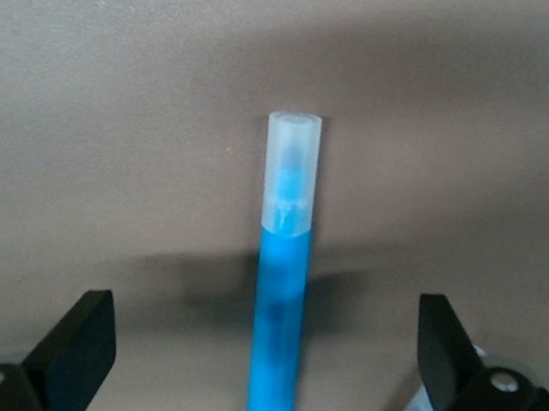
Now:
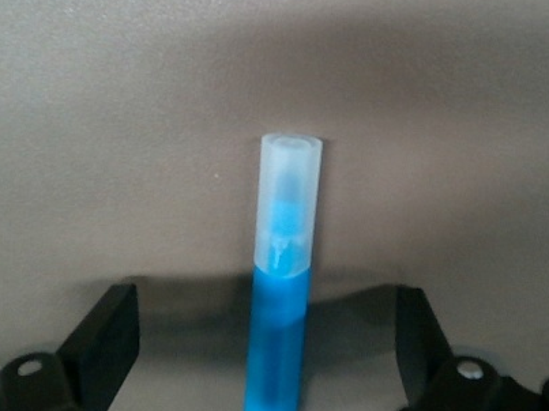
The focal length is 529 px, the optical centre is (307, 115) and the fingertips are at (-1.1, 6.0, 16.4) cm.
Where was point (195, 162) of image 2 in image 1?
[210, 137]
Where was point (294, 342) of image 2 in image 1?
[296, 313]
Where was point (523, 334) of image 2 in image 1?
[508, 302]
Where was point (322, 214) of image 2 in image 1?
[322, 184]
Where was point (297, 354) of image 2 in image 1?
[298, 326]
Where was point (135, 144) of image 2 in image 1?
[157, 121]
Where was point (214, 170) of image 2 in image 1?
[226, 145]
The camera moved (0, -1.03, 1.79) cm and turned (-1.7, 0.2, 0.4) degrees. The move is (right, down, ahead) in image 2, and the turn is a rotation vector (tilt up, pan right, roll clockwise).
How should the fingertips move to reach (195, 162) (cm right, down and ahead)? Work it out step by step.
Same point in image 1: (210, 137)
Lens distortion: small
With the camera's turn undone = (210, 137) rotated by (1.7, -0.2, -0.4) degrees = (208, 122)
Disparity in y = 122 − 162 = -40 px
Pixels from centre = 122 − 115 = 7 px
Depth = (focal length × move down − pixels from centre × move ahead) ÷ disparity = (529 × (-1.03) − 7 × 1.79) ÷ (-40) = (-544.87 − 12.53) ÷ (-40) = -557.4 ÷ (-40) = 13.9 cm
Right of the camera = (x − centre x) × depth ÷ focal length = (195 − 307) × 13.9 ÷ 529 = -2.9 cm
Down from the camera = (y − centre y) × depth ÷ focal length = (162 − 115) × 13.9 ÷ 529 = 1.2 cm
Offset = (right, down, depth) − fingertips = (-2.9, 1.2, 13.9) − (-1.1, 6.0, 16.4) = (-1.8, -4.8, -2.5) cm
Is that point where the fingertips would close? no
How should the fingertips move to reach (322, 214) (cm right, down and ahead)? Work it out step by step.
Same point in image 1: (322, 184)
Lens distortion: small
With the camera's turn undone = (322, 184) rotated by (1.7, -0.2, -0.4) degrees = (321, 168)
Disparity in y = 168 − 214 = -46 px
Pixels from centre = 168 − 115 = 53 px
Depth = (focal length × move down − pixels from centre × move ahead) ÷ disparity = (529 × (-1.03) − 53 × 1.79) ÷ (-46) = (-544.87 − 94.87) ÷ (-46) = -639.74 ÷ (-46) = 13.9 cm
Right of the camera = (x − centre x) × depth ÷ focal length = (322 − 307) × 13.9 ÷ 529 = 0.4 cm
Down from the camera = (y − centre y) × depth ÷ focal length = (214 − 115) × 13.9 ÷ 529 = 2.6 cm
Offset = (right, down, depth) − fingertips = (0.4, 2.6, 13.9) − (-1.1, 6.0, 16.4) = (1.5, -3.4, -2.5) cm
Is that point where the fingertips would close? no
